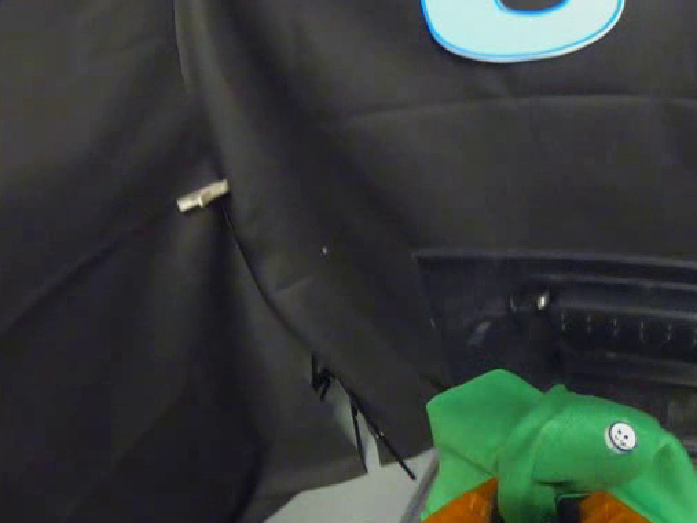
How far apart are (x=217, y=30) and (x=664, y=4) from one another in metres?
0.78

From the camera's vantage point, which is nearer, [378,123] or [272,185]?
[378,123]

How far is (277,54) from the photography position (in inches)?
28.77

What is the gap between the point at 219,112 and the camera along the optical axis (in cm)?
84.1

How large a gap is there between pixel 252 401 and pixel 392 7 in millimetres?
1001

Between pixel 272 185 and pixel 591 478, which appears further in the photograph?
pixel 272 185

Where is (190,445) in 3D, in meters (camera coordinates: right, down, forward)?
(-0.429, 0.463, 0.966)

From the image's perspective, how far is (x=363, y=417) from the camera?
49.49 inches

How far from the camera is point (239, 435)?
107.0cm

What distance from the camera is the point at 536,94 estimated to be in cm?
54.5

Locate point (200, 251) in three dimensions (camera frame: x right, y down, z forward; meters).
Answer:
(-0.330, -0.031, 0.946)

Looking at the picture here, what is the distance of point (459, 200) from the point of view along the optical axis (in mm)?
698

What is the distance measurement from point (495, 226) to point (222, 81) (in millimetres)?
630

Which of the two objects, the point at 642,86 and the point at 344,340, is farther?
the point at 344,340

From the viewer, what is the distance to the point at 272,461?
116.1 centimetres

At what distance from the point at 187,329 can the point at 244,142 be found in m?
0.45

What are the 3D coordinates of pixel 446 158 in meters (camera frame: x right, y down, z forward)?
(0.141, -0.182, 0.672)

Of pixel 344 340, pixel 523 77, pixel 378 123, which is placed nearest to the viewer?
pixel 523 77

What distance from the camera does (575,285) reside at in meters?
0.29

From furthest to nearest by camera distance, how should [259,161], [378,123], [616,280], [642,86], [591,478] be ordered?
[259,161] > [378,123] > [642,86] > [616,280] > [591,478]

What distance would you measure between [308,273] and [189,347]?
0.34 metres

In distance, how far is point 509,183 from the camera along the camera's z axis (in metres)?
0.64

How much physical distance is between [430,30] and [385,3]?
97 millimetres
